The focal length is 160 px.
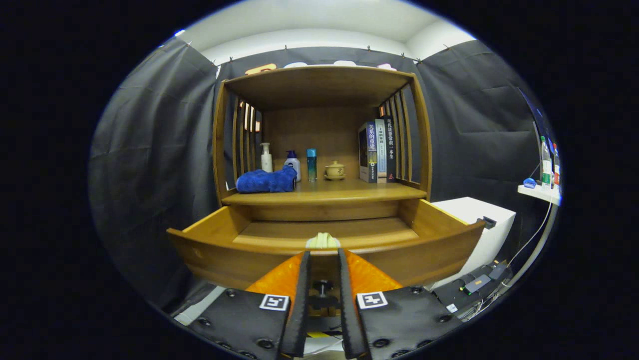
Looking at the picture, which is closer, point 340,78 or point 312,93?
point 340,78

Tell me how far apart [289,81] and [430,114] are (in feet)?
4.226

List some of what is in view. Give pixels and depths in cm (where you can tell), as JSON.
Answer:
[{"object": "white pump bottle", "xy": [266, 158], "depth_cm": 64.0}, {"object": "white box", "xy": [479, 214]}, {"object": "saucer", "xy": [335, 178], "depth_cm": 66.2}, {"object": "slim teal bottle", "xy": [311, 164], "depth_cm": 65.7}, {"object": "plush blue towel", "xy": [266, 181], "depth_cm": 44.0}]

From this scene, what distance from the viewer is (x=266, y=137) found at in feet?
2.296

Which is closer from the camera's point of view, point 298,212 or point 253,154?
point 298,212

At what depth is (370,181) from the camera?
0.572 m

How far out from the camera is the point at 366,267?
10.7 centimetres

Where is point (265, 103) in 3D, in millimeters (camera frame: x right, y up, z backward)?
(-243, 396, -569)

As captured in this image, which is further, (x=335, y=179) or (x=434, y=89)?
(x=434, y=89)

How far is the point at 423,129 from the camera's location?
1.172 ft

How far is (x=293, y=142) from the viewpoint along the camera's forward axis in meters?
0.710

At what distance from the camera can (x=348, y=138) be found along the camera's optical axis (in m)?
0.713

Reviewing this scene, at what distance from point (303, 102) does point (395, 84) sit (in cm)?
38.3

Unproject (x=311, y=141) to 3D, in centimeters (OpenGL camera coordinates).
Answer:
(-5.6, 23.3, -71.2)

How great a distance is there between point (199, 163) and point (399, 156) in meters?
1.218

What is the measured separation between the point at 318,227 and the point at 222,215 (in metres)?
0.278

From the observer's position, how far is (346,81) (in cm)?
42.5

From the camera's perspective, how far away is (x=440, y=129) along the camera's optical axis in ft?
3.455
